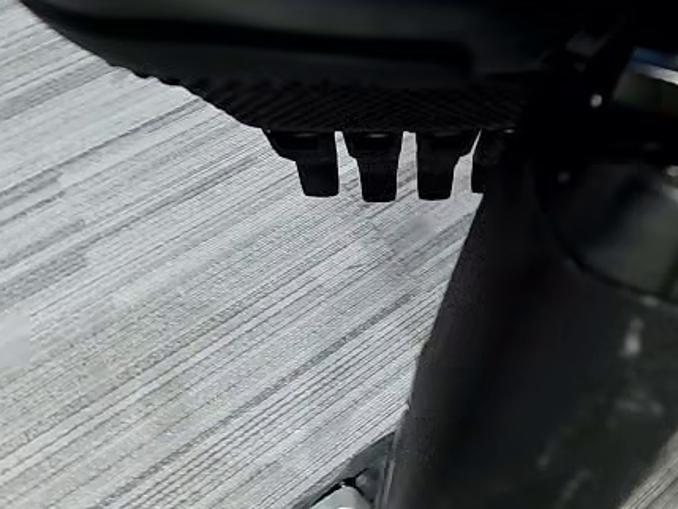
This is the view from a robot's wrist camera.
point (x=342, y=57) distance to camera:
5.8 centimetres.
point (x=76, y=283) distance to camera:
70.4 centimetres.
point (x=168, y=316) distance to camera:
68.1 centimetres.
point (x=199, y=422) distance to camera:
62.8 centimetres.
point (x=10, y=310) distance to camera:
69.3 centimetres.
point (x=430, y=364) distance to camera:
6.9 centimetres.
